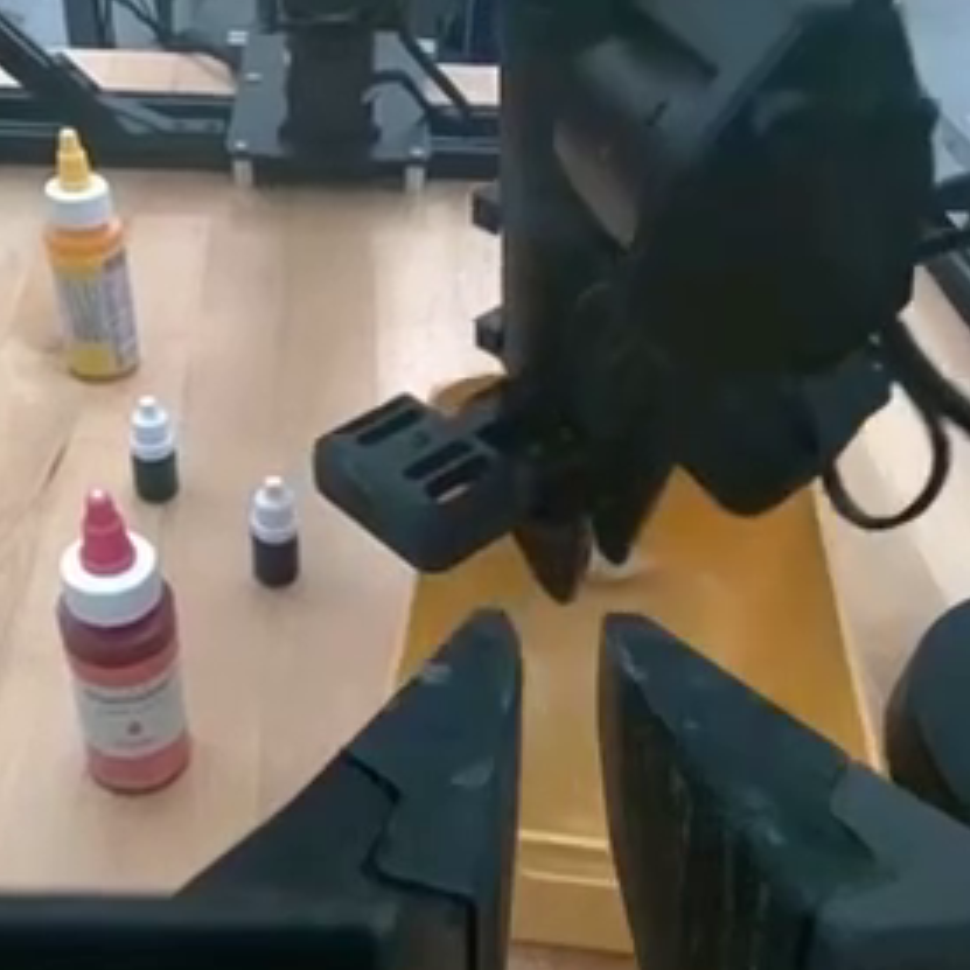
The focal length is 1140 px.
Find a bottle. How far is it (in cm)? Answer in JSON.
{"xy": [113, 604], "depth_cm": 32.2}
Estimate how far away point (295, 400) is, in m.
0.55
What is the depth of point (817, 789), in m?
0.07
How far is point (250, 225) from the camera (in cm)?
67.6
